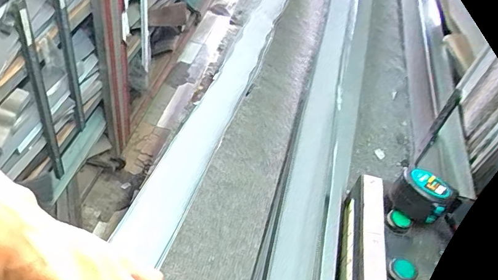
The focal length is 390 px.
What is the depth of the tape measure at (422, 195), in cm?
46.3
